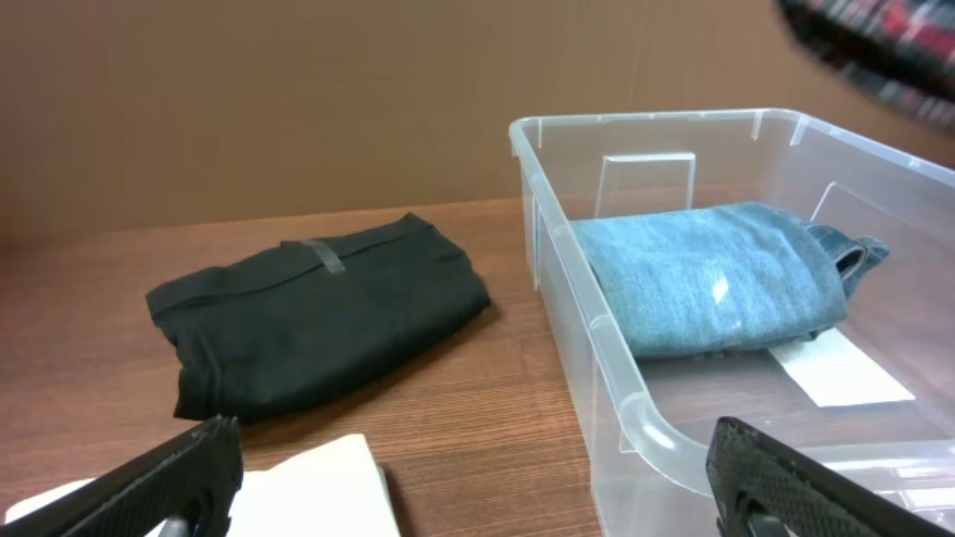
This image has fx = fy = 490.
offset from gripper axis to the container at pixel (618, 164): right: 0.133 m and down: 0.042 m
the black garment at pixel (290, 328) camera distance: 0.344 m
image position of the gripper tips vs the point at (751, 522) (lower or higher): higher
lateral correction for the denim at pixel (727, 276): right
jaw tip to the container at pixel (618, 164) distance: 0.417 m
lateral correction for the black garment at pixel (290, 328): left
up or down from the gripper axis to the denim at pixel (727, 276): down
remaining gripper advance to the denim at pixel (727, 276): 0.238 m
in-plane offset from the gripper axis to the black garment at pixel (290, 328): left: 0.134 m and down: 0.117 m
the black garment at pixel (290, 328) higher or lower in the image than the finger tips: higher
